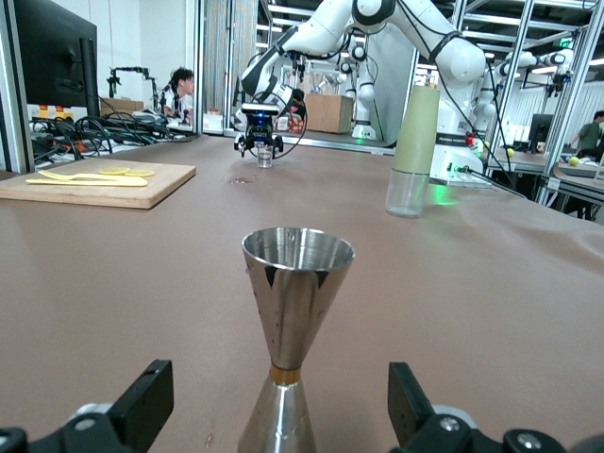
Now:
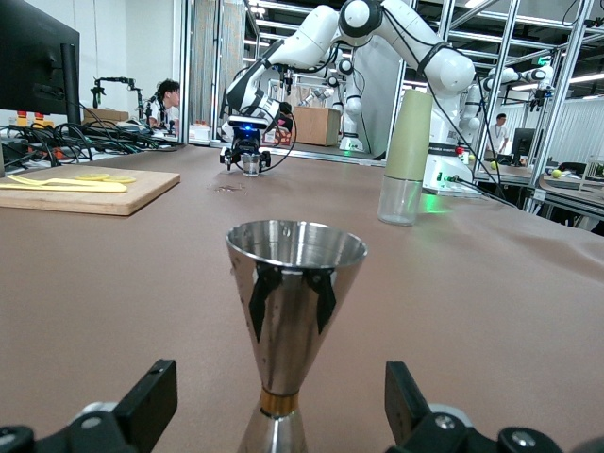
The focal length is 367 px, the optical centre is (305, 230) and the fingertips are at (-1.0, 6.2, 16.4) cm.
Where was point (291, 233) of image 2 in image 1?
[295, 238]
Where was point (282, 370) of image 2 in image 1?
[287, 349]
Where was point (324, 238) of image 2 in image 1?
[321, 242]
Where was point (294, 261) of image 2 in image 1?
[297, 262]
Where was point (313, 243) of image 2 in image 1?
[313, 247]
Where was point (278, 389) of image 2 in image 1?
[284, 364]
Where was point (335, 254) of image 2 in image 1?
[330, 256]
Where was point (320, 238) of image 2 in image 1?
[318, 242]
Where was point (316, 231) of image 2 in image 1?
[315, 236]
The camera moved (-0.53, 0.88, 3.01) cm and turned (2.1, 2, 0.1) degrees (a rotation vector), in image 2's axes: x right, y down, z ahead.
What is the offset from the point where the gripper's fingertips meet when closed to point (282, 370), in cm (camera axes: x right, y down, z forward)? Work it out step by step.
Same point in image 1: (287, 349)
Lens distortion: small
Without the rotation = (287, 349) rotated by (-2.1, -2, -0.1) degrees = (274, 364)
Shift in x = 274 - 282 = -8 px, too small to triangulate
Depth by eye ≈ 13.9 cm
Right of the camera = (x - centre x) * depth / focal length = (282 - 305) * 13.9 / 367 = -0.9 cm
Down from the camera = (y - centre y) * depth / focal length = (370 - 230) * 13.9 / 367 = 5.3 cm
Offset = (right, down, depth) - fingertips = (-0.9, 5.3, 13.9) - (-1.0, 6.2, 16.4) = (0.1, -0.9, -2.5) cm
Is that point where the fingertips would close? maybe
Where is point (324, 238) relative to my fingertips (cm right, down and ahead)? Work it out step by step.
Same point in image 1: (321, 242)
Lens distortion: small
Without the rotation = (321, 242) rotated by (-2.1, -2, -0.1) degrees = (308, 255)
Shift in y = 255 - 238 = 17 px
Pixels from centre = 255 - 230 = 25 px
Depth = (focal length * move down - pixels from centre * move ahead) / shift = (367 * 0.88 - 25 * 3.01) / 17 = (322.96 - 75.25) / 17 = 247.71 / 17 = 14.6 cm
Right of the camera = (x - centre x) * depth / focal length = (324 - 305) * 14.6 / 367 = 0.8 cm
Down from the camera = (y - centre y) * depth / focal length = (238 - 230) * 14.6 / 367 = 0.3 cm
Offset = (right, down, depth) - fingertips = (0.8, 0.3, 14.6) - (-1.0, 6.2, 16.4) = (1.8, -5.9, -1.8) cm
Is that point where the fingertips would close? no
